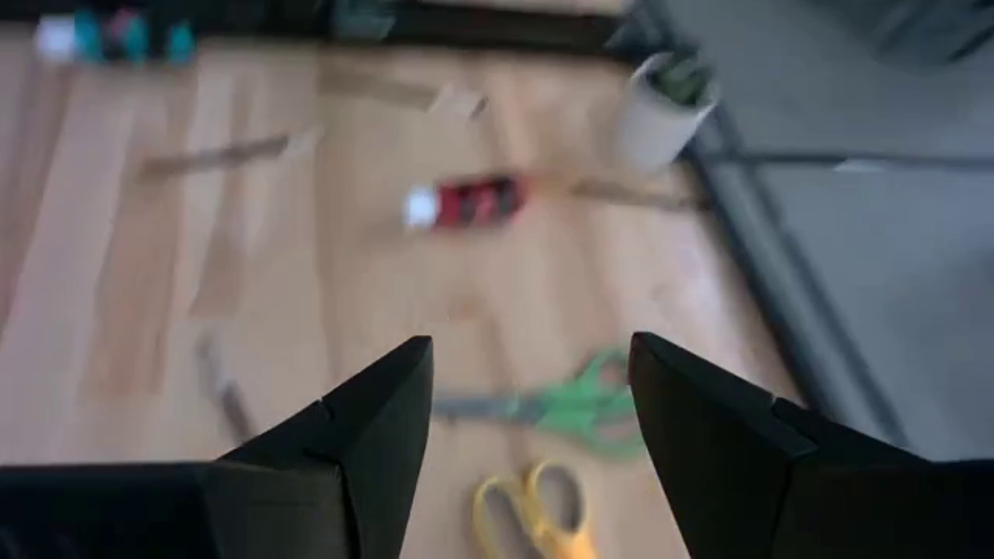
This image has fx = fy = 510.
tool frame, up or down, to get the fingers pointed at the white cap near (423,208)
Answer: down
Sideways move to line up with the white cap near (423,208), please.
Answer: 6.6 centimeters left
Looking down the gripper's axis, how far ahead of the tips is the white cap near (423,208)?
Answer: 28.3 centimeters
